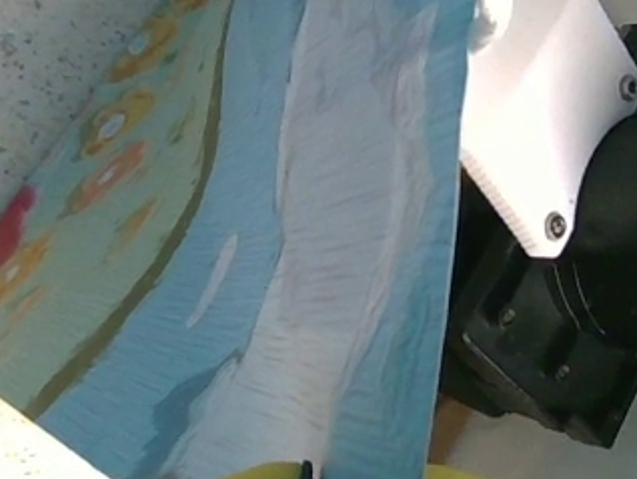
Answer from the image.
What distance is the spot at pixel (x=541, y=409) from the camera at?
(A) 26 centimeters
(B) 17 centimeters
(B) 17 centimeters
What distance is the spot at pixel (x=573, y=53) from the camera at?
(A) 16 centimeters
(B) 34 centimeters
(A) 16 centimeters
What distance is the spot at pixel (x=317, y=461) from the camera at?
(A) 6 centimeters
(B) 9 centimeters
(B) 9 centimeters
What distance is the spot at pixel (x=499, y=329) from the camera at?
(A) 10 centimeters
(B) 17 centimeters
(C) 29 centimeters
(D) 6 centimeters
(B) 17 centimeters
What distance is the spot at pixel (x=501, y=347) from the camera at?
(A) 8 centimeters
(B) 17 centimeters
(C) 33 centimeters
(B) 17 centimeters
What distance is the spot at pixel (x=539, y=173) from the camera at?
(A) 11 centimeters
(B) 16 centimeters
(B) 16 centimeters
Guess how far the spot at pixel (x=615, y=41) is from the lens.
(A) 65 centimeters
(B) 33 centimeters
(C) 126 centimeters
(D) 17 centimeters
(D) 17 centimeters
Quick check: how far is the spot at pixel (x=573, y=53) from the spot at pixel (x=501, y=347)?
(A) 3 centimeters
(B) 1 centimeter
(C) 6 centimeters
(C) 6 centimeters
